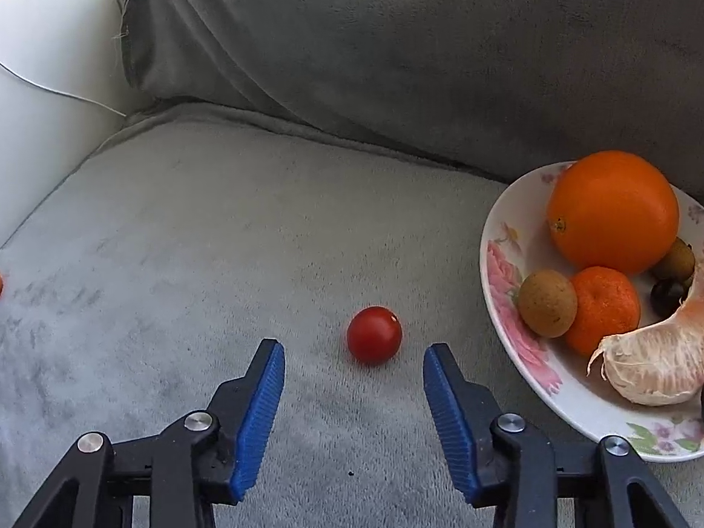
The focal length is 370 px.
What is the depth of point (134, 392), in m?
0.166
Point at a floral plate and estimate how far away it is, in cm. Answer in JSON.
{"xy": [517, 247], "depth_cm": 17.1}
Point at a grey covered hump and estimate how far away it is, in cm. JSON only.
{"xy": [500, 31], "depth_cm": 15.7}
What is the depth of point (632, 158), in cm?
14.1
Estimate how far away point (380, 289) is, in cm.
19.2
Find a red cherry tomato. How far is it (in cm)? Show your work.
Position in the image: (376, 329)
Endpoints: (353, 356), (395, 315)
Span in pixels = √((395 − 353)² + (356 − 315)²) = 59 px
True span ≈ 2.5 cm
Distance = focal length × true span ÷ span in pixels = 370 × 2.5 ÷ 59 = 15.7 cm
